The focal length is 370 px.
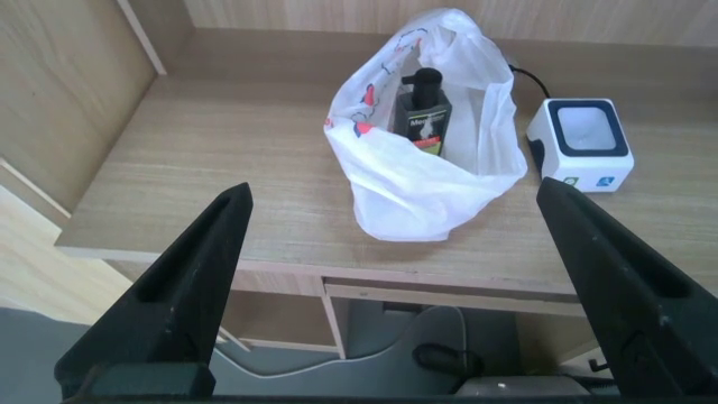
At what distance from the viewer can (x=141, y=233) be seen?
1.446 ft

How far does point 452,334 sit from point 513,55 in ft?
2.468

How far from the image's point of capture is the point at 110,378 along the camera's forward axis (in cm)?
6.4

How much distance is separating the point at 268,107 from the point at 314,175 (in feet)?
0.511

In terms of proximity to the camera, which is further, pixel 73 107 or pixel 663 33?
pixel 663 33

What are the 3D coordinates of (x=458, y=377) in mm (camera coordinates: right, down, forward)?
(264, 449, 999)

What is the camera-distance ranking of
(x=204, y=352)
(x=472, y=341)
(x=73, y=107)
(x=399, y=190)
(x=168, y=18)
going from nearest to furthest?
(x=204, y=352) → (x=399, y=190) → (x=73, y=107) → (x=168, y=18) → (x=472, y=341)

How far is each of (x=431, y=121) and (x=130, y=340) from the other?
0.410 m

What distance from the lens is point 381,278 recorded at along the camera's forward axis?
16.94 inches

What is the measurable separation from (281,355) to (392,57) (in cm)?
85.4

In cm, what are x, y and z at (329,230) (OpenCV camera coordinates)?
(-3.7, 2.4, 44.4)

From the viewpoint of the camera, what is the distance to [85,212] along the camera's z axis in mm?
459

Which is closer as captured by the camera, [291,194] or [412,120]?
[412,120]

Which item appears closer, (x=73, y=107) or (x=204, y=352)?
(x=204, y=352)

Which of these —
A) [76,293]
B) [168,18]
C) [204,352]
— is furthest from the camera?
[76,293]

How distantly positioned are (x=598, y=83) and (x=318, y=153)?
1.565ft

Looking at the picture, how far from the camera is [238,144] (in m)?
0.521

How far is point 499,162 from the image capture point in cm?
45.2

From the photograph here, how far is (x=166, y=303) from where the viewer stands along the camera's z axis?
0.080m

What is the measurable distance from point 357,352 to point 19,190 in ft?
2.738

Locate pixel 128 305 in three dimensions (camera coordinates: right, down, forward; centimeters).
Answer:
(-5.0, 2.0, 7.8)

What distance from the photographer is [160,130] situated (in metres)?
0.535

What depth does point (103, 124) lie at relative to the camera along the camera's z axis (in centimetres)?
52.1
